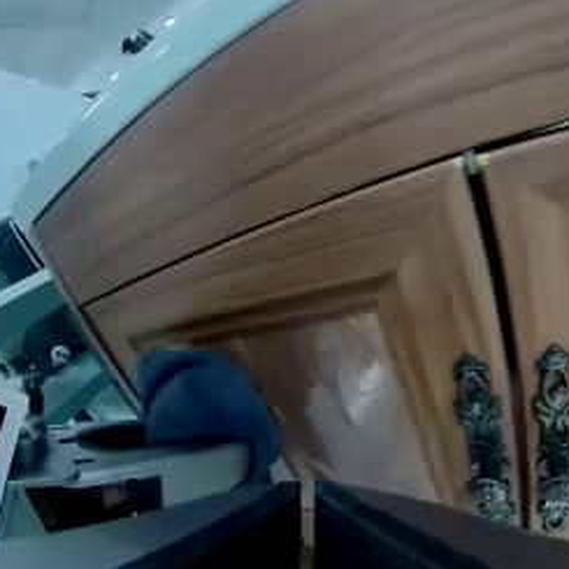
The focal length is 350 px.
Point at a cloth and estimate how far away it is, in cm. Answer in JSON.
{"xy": [207, 400], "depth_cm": 19.0}
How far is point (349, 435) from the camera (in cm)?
20.8
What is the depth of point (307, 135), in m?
0.122
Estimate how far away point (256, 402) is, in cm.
20.6
